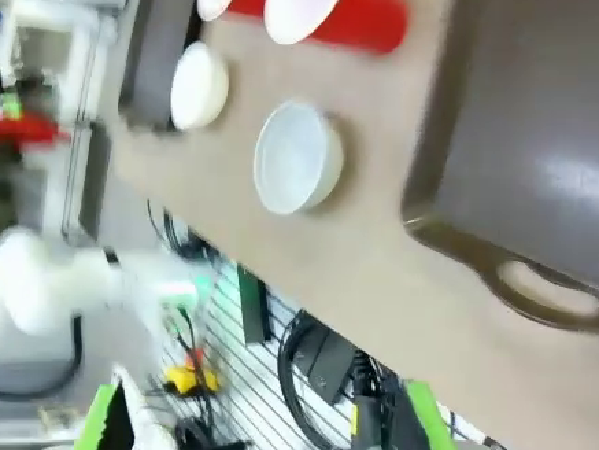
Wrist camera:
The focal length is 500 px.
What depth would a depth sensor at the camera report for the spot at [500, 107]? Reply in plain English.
The scene depth at the spot at [500, 107] is 14.3 inches.
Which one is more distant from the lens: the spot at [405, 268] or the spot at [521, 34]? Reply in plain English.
Of the spot at [405, 268] and the spot at [521, 34], the more distant from the viewpoint is the spot at [405, 268].
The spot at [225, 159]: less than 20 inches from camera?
no
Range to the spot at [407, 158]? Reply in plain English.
The estimated depth of the spot at [407, 158] from the camera is 17.4 inches.
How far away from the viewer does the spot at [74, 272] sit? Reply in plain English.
The camera is separated from the spot at [74, 272] by 34.9 inches.
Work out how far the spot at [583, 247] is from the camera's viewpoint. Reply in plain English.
The estimated depth of the spot at [583, 247] from the camera is 12.2 inches.
